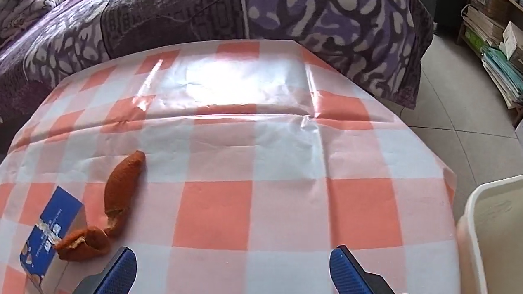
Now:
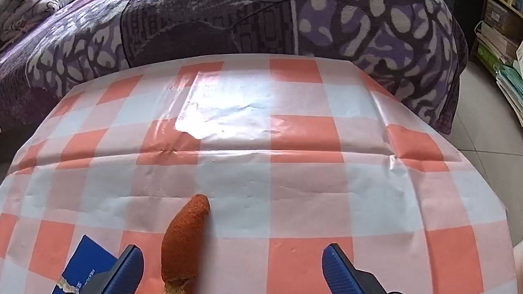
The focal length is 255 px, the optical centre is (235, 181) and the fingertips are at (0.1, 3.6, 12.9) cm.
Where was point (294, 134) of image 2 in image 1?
[220, 102]
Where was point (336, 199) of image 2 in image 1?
[242, 150]
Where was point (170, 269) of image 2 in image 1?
[107, 202]
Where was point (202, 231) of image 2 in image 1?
[136, 177]
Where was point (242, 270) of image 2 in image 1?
[162, 206]
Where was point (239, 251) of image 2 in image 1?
[161, 192]
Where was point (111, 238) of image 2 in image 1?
[78, 188]
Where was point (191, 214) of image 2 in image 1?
[127, 162]
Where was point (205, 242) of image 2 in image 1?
[138, 186]
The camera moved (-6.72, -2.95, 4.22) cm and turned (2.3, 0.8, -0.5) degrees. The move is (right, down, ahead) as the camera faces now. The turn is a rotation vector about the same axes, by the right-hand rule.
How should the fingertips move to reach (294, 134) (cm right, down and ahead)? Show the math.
Same point in image 1: (220, 102)
Lens distortion: small
With the camera's turn undone = (220, 102) rotated by (-2.3, -0.8, 0.5) degrees = (217, 113)
Disparity in x = 217 − 294 = -77 px
Pixels from centre = 217 − 235 = -18 px
Depth = (focal length × move right − pixels from centre × move ahead) ÷ disparity = (255 × (-6.72) − (-18) × 4.22) ÷ (-77) = (-1713.6 − (-75.96)) ÷ (-77) = -1637.64 ÷ (-77) = 21.3 cm
Right of the camera ≈ 5.1 cm
Down from the camera ≈ -4.0 cm
From the fingertips = (right, down, depth) − fingertips = (5.1, -4.0, 21.3) − (0.1, 3.6, 12.9) = (5.0, -7.6, 8.4) cm
Would the fingertips close on that exact spot? no
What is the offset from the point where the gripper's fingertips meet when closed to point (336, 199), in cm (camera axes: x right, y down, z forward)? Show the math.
Same point in image 1: (242, 150)
Lens distortion: small
With the camera's turn undone = (242, 150) rotated by (-2.3, -0.8, 0.5) degrees = (239, 160)
Disparity in x = 239 − 336 = -97 px
Pixels from centre = 239 − 235 = 4 px
Depth = (focal length × move right − pixels from centre × move ahead) ÷ disparity = (255 × (-6.72) − 4 × 4.22) ÷ (-97) = (-1713.6 − 16.88) ÷ (-97) = -1730.48 ÷ (-97) = 17.8 cm
Right of the camera ≈ 7.5 cm
Down from the camera ≈ 1.4 cm
From the fingertips = (right, down, depth) − fingertips = (7.5, 1.4, 17.8) − (0.1, 3.6, 12.9) = (7.4, -2.2, 4.9) cm
Would the fingertips close on that exact spot? no
